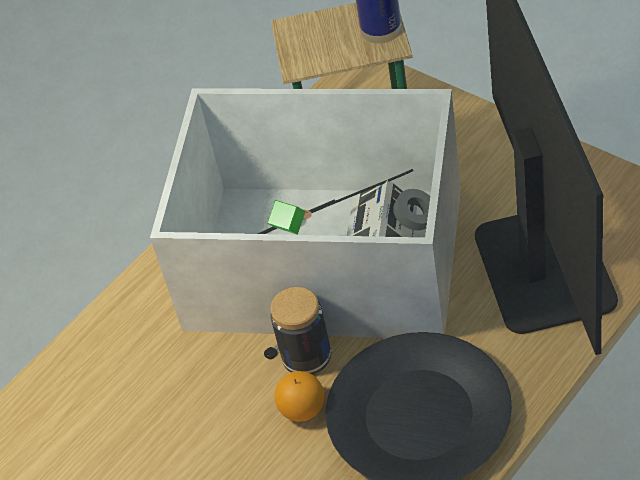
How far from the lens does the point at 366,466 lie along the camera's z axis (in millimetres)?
2022

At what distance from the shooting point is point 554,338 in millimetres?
2139

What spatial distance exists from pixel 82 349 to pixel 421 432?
0.55m

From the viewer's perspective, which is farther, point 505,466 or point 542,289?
point 542,289

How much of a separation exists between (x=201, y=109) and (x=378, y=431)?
0.58 meters

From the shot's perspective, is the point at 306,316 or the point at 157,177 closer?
the point at 306,316

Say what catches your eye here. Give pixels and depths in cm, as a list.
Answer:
- monitor (542, 197): 206.0 cm

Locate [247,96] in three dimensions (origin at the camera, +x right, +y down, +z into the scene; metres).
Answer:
(-0.111, -0.219, 2.245)

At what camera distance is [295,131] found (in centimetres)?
228.9

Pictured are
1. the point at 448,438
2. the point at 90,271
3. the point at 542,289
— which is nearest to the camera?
the point at 448,438

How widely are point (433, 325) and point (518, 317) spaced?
0.13 meters

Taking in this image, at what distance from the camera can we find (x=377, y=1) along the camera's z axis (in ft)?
7.17

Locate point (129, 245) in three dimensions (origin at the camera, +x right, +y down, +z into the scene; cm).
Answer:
(-43.9, 1.3, 339.4)

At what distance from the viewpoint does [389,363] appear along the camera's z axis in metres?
2.14

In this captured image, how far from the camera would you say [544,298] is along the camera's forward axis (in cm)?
217.5

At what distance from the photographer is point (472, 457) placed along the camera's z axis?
201.0 cm

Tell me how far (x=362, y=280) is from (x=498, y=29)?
1.340 feet

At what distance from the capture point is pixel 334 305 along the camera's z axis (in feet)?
7.01
